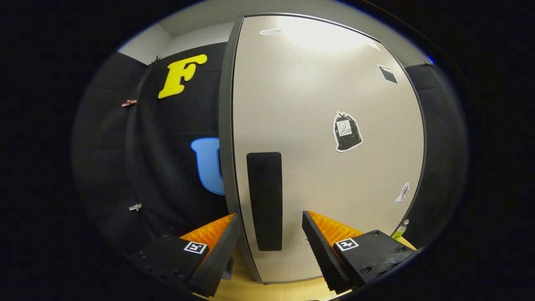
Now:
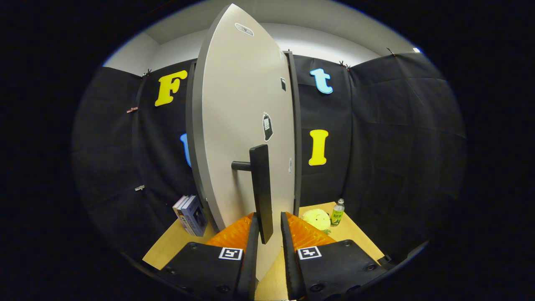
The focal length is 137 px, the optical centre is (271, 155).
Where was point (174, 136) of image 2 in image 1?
[182, 141]
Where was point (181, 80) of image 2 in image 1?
[198, 65]
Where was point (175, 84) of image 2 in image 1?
[189, 70]
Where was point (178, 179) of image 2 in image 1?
[185, 200]
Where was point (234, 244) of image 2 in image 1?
on the gripper
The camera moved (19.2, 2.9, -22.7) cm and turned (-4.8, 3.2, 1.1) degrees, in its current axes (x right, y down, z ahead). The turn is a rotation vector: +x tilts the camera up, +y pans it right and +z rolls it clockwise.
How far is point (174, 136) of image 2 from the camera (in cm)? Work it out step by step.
Match in image 1: (182, 141)
Lens distortion: too large to triangulate
Estimated depth ≈ 70.9 cm
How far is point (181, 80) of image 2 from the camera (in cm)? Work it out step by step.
Match in image 1: (198, 65)
Lens distortion: too large to triangulate
Estimated depth ≈ 63.5 cm
